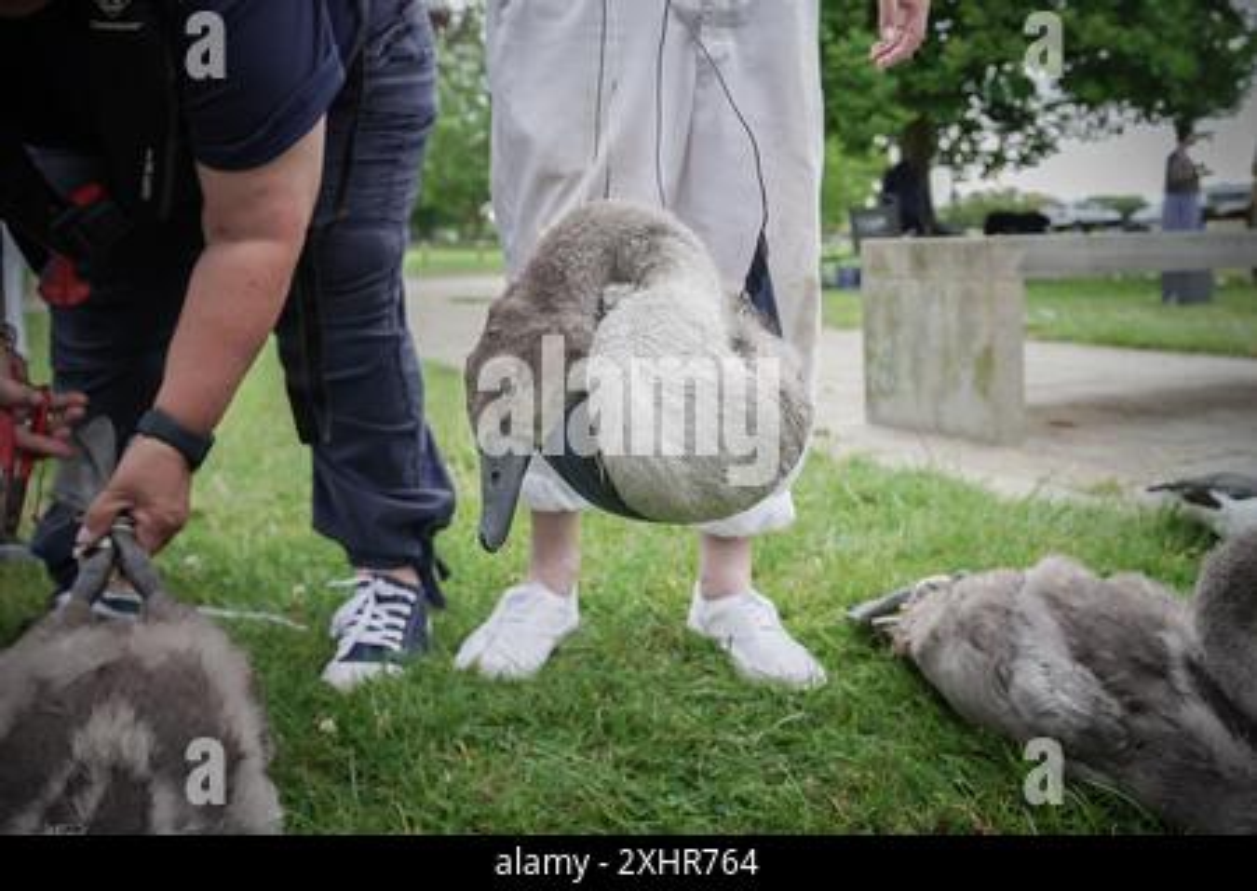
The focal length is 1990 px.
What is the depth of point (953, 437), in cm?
248.2
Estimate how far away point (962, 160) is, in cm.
233.2
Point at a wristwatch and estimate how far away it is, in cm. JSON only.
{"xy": [177, 437], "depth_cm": 218.3}
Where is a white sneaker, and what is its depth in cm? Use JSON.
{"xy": [755, 641], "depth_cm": 260.8}
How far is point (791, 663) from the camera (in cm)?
261.8
